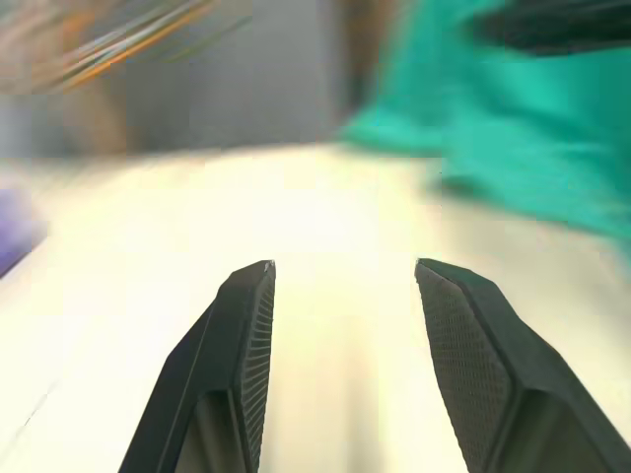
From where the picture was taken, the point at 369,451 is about 7.3 inches away.
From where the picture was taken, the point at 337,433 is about 7.7 inches away.
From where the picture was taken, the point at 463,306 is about 2.9 inches away.
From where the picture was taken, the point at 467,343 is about 2.8 inches away.
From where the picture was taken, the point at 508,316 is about 2.7 inches away.
